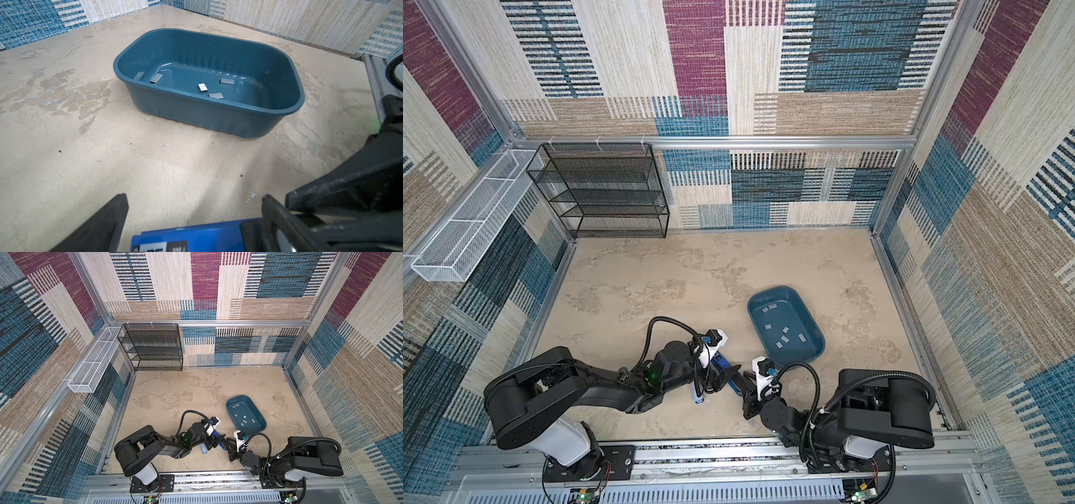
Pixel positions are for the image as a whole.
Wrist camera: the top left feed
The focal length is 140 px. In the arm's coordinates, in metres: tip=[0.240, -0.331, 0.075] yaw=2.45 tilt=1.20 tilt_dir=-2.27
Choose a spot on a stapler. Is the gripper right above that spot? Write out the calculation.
Stapler: at (191, 238)
Spot straight below the gripper: (191, 221)
Offset right in the picture ≈ 0.000 m
Offset up in the picture ≈ -0.016 m
Picture right, in the arm's axes = (cos(yaw), sin(yaw)) = (cos(2.45), sin(2.45)) = (-0.770, 0.638)
Picture up, in the arm's axes = (-sin(yaw), cos(yaw)) = (-0.638, -0.770)
Move = offset right × picture right + offset up × picture up = 0.000 × (-0.770, 0.638) + (-0.016) × (-0.638, -0.770) = (0.010, 0.012) m
Goal = tip + move = (0.240, -0.331) + (0.010, 0.012) = (0.250, -0.319) m
Distance to move = √(0.010² + 0.012²) = 0.016 m
Lined up (within 0.02 m)? 0.016 < 0.02, so yes
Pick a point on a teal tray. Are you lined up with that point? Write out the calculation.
Teal tray: at (207, 119)
Spot straight below the gripper: (191, 221)
Offset right in the picture ≈ 0.020 m
Offset up in the picture ≈ 0.100 m
Picture right, in the arm's axes = (cos(yaw), sin(yaw)) = (cos(2.45), sin(2.45)) = (-0.770, 0.638)
Picture up, in the arm's axes = (-sin(yaw), cos(yaw)) = (-0.638, -0.770)
Move = offset right × picture right + offset up × picture up = 0.020 × (-0.770, 0.638) + 0.100 × (-0.638, -0.770) = (-0.079, -0.064) m
Goal = tip + move = (0.240, -0.331) + (-0.079, -0.064) = (0.161, -0.395) m
Distance to move = √((-0.079)² + (-0.064)²) = 0.102 m
Lined up (within 0.02 m)? 0.102 ≥ 0.02, so no
